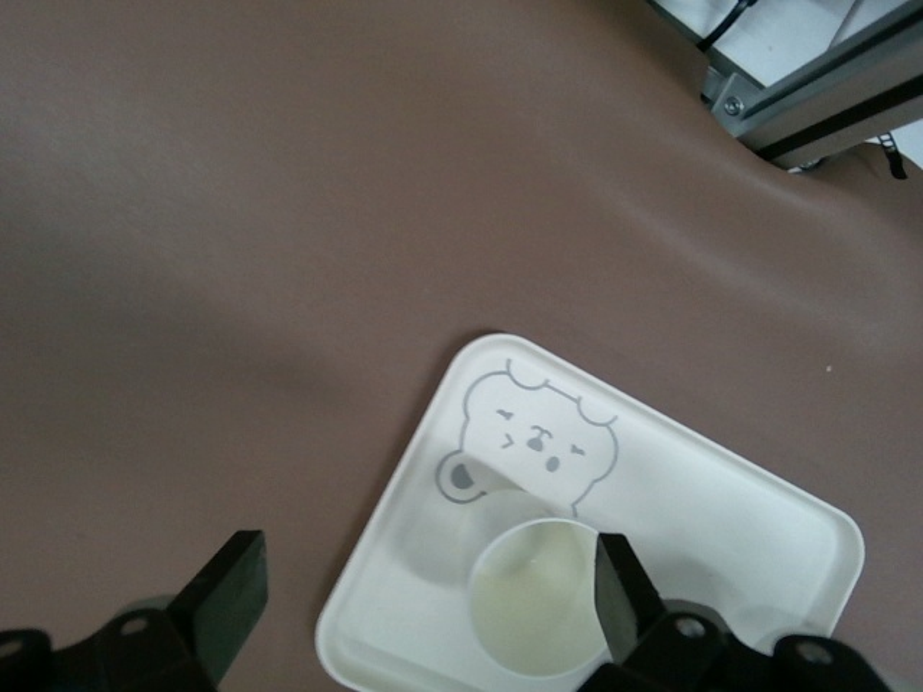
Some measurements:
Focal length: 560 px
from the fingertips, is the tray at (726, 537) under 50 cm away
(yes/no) Yes
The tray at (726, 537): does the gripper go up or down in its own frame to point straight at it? Down
